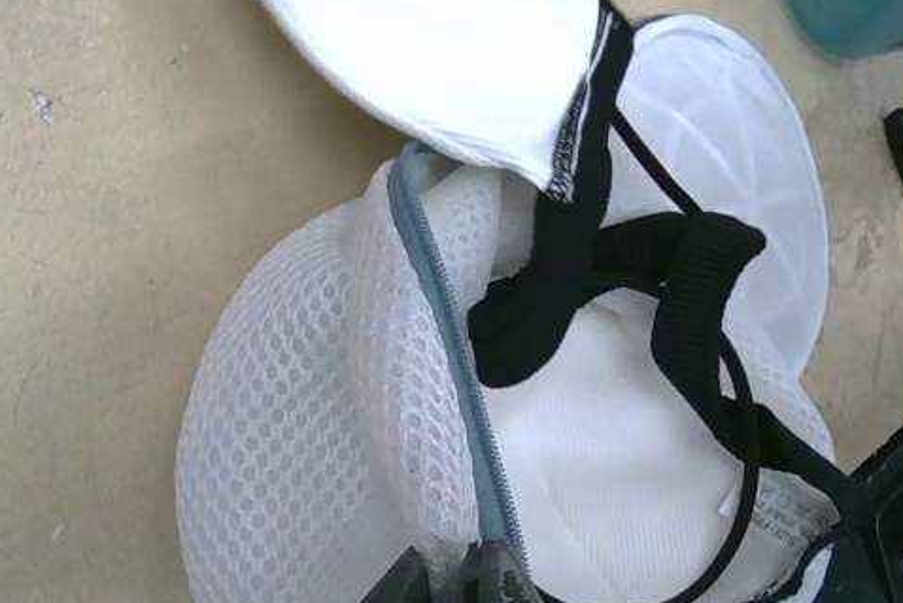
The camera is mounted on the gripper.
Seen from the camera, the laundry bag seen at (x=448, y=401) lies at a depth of 14.9 cm.
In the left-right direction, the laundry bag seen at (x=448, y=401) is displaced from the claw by 0.2 cm to the left.
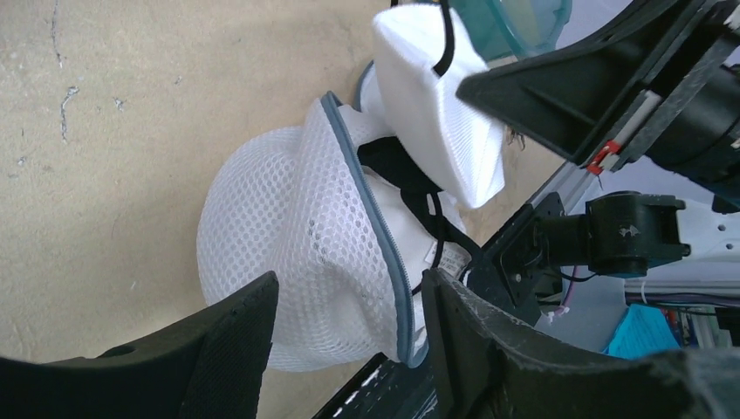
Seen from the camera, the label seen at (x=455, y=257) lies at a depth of 25.7 cm.
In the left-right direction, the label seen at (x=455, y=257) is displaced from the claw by 6.3 cm to the right.
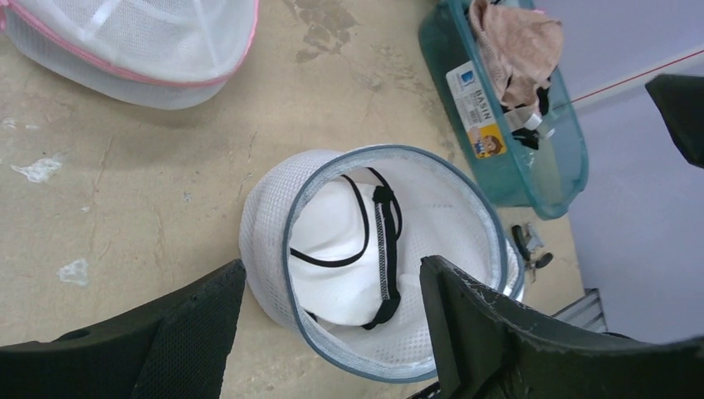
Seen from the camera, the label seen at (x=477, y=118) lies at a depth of 46.7 cm.
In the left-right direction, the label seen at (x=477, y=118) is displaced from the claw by 16.6 cm to the right.
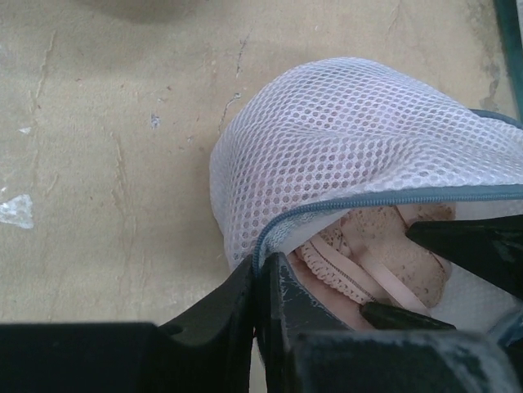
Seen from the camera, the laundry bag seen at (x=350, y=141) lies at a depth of 14.2 cm.
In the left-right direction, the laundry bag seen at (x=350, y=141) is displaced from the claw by 3.4 cm to the right.
